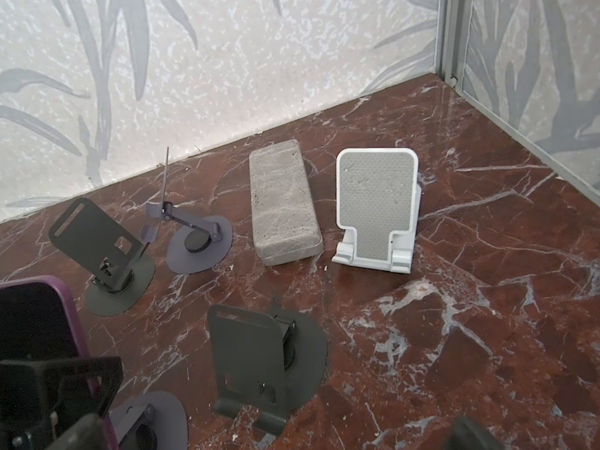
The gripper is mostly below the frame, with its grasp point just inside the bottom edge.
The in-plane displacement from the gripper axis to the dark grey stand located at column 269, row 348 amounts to 0.004 meters to the left and 0.077 meters down.
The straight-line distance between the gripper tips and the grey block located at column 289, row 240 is 0.243 meters.
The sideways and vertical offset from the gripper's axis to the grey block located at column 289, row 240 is 0.013 meters to the right and 0.064 meters down.
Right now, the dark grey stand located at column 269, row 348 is 0.135 meters from the gripper tips.
